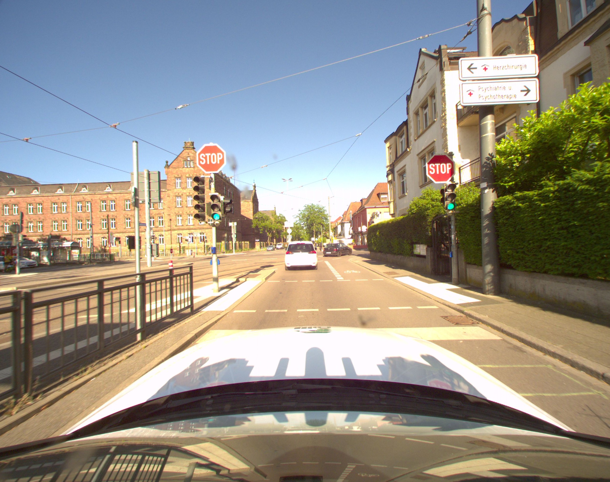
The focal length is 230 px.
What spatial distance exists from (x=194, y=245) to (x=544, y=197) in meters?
50.8

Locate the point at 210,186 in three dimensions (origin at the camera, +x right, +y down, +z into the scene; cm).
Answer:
(-310, -163, 713)

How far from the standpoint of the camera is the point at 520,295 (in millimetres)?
5165

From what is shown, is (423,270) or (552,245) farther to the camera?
(423,270)

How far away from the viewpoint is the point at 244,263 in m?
18.6

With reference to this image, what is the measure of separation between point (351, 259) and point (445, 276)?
9748 millimetres

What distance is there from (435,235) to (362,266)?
5260mm

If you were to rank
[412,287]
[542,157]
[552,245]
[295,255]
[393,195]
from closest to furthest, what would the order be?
[552,245] → [542,157] → [412,287] → [295,255] → [393,195]

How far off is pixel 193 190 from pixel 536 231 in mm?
8207

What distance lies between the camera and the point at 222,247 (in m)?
46.8

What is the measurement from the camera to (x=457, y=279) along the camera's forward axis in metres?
7.07

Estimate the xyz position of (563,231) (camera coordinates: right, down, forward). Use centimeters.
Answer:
(458, -15, 412)

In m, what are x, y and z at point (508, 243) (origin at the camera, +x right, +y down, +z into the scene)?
(4.60, 0.09, 5.27)

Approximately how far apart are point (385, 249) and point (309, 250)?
513cm

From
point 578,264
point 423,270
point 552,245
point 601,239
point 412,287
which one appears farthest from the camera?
point 423,270

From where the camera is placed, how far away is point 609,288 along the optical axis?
3.60m

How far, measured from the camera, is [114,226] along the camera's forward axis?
48044 mm

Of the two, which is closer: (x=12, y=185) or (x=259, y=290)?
(x=259, y=290)

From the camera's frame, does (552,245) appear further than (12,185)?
No

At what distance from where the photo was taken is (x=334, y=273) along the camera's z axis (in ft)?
36.4

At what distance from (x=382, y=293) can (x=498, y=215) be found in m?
3.41

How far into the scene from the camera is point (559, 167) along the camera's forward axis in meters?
4.81

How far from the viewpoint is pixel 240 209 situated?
66.1 m
